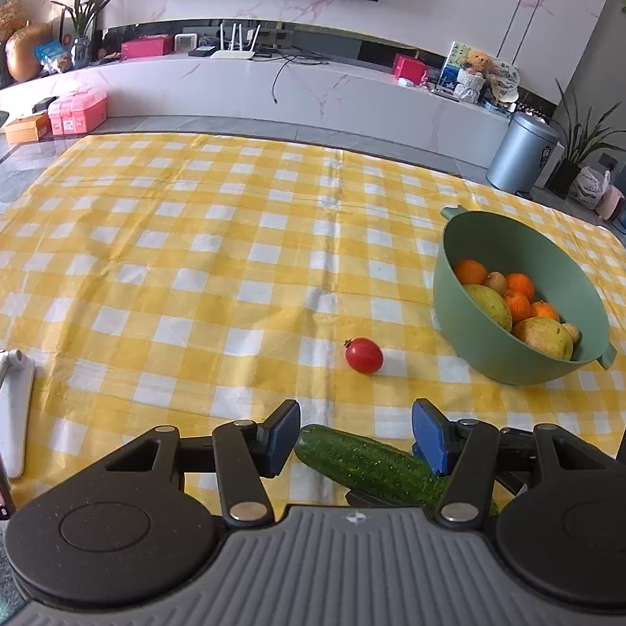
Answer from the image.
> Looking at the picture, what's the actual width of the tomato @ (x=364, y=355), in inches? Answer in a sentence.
Measured across, the tomato @ (x=364, y=355) comes to 1.2in.
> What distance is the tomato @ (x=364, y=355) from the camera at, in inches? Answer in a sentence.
In this image, the depth of the tomato @ (x=364, y=355) is roughly 11.2in.
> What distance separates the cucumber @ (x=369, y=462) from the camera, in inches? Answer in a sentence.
In this image, the depth of the cucumber @ (x=369, y=462) is roughly 8.5in.
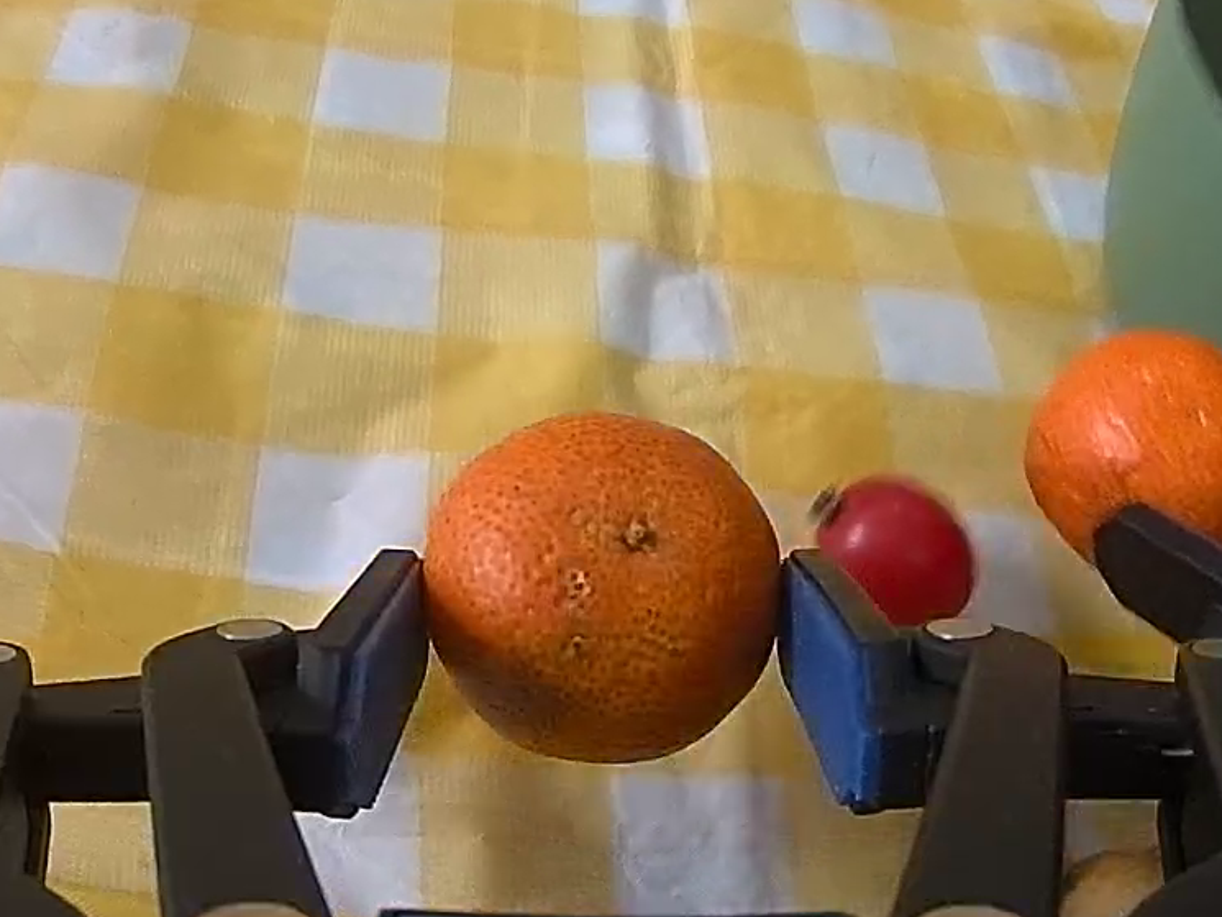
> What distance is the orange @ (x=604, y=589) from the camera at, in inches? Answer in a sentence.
In this image, the depth of the orange @ (x=604, y=589) is roughly 5.3in.
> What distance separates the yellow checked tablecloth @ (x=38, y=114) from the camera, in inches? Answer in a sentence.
In this image, the depth of the yellow checked tablecloth @ (x=38, y=114) is roughly 9.7in.
